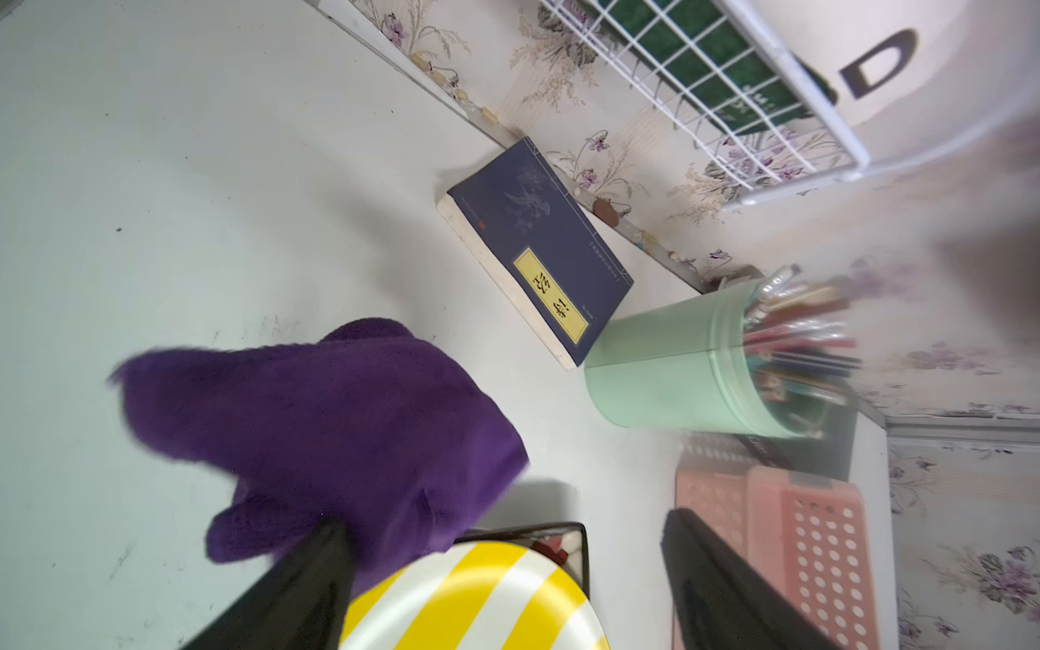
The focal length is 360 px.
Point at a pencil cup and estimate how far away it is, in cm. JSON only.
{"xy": [666, 364], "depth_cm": 27.3}
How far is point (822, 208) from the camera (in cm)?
37.1
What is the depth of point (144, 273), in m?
0.223
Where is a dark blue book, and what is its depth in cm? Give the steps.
Position in the image: (514, 215)
Opposite edges: (480, 170), (602, 329)
Span in the image = sqrt((602 - 480)^2 + (329 - 170)^2) = 200 px
Real span: about 18.3 cm
Depth = focal length * real span / span in the image = 360 * 18.3 / 200 = 32.9 cm
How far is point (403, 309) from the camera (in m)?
0.291
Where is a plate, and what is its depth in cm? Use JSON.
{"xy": [482, 597], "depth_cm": 25.8}
